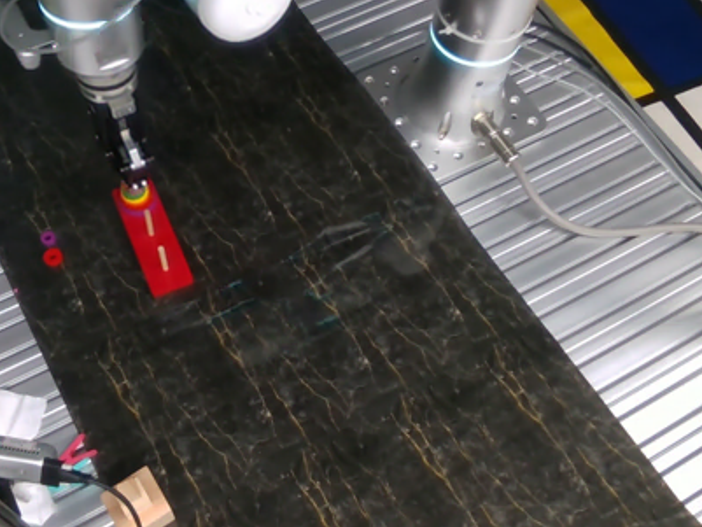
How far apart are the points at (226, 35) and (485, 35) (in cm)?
42.7
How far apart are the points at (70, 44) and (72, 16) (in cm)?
4.4
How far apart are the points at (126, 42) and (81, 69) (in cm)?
5.7
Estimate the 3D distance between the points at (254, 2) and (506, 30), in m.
0.432
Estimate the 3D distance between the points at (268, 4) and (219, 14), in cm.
4.9
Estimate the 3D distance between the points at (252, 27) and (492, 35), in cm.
41.1
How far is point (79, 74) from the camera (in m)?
0.858
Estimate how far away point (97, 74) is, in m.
0.855
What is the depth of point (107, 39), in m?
0.821
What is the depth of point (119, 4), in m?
0.795
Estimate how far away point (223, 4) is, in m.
0.719
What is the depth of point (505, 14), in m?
0.995
